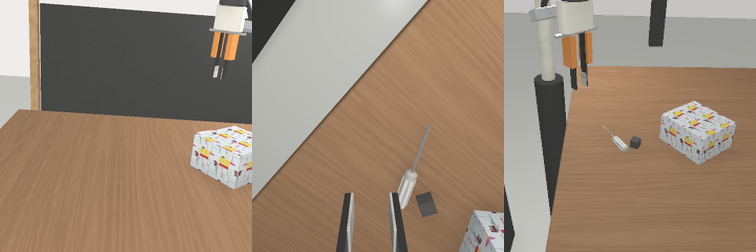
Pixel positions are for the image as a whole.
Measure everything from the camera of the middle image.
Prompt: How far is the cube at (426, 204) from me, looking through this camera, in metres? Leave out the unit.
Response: 0.31

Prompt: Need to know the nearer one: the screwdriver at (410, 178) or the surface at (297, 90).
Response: screwdriver at (410, 178)

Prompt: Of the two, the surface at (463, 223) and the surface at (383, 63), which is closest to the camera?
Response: surface at (383, 63)

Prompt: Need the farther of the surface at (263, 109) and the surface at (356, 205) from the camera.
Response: surface at (263, 109)

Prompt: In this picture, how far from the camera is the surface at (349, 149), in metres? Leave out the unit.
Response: 0.30

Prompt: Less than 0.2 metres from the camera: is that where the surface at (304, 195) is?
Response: nope

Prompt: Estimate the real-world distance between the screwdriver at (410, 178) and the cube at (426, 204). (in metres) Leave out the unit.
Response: 0.04

